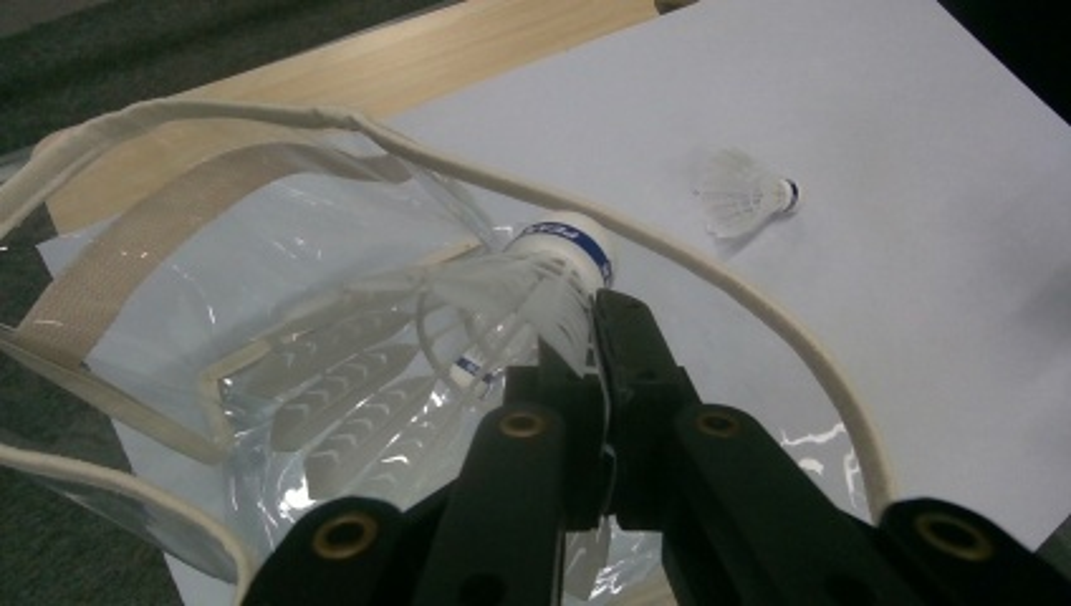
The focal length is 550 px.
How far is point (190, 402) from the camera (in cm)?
31.5
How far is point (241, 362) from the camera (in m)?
0.331
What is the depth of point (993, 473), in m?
0.382
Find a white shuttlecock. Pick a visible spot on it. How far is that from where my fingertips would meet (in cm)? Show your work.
Where the fingertips would meet: at (583, 339), depth ≈ 11.4 cm
White shuttlecock: at (746, 193), depth ≈ 43.7 cm
Forward = object depth − fingertip depth = 43.7 − 11.4 = 32.3 cm
Right of the fingertips ≈ 15.8 cm
Down from the fingertips ≈ -9.5 cm
Distance = √(forward² + right² + down²) = √(32.3² + 15.8² + (-9.5)²) = 37.2 cm
